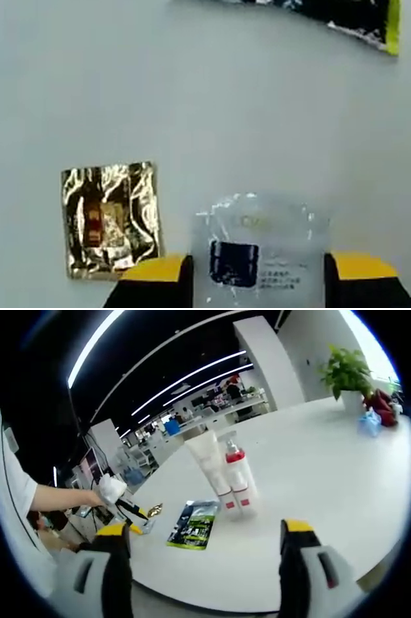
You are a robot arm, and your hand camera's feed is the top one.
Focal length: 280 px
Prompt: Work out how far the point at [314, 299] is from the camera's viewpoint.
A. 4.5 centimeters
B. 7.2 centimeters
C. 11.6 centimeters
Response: C

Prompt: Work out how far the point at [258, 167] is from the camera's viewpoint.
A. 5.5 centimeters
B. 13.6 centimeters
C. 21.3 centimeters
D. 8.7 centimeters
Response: B

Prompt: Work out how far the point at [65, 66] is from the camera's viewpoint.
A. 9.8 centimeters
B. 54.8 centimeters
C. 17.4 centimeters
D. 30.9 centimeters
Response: C

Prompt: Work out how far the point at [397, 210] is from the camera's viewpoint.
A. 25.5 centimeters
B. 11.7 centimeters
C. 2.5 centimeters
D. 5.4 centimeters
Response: B

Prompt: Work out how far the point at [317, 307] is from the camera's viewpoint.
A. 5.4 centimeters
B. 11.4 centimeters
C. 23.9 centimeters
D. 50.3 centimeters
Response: B

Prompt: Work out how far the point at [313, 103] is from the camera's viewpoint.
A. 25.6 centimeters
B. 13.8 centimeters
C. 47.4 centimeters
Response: B

